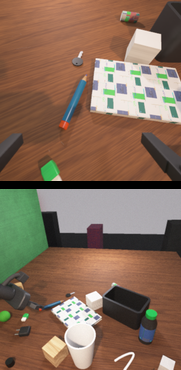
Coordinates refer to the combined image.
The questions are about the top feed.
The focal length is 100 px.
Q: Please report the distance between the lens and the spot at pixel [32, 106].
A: I'd say 18.0 centimetres.
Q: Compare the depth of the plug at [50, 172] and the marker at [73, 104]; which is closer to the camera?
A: The plug.
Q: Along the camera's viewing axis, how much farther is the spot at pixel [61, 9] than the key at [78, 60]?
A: The spot at pixel [61, 9] sits 11.0 centimetres further back.
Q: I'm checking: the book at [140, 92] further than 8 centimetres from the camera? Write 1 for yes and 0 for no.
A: 1
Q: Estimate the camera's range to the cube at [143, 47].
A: The cube at [143, 47] sits about 21.3 centimetres away.
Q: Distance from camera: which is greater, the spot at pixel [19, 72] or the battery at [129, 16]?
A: The battery at [129, 16] is further away.
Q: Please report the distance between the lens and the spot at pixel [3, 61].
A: Maybe 22.2 centimetres.
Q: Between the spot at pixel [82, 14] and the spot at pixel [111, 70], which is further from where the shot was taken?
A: That would be the spot at pixel [82, 14].
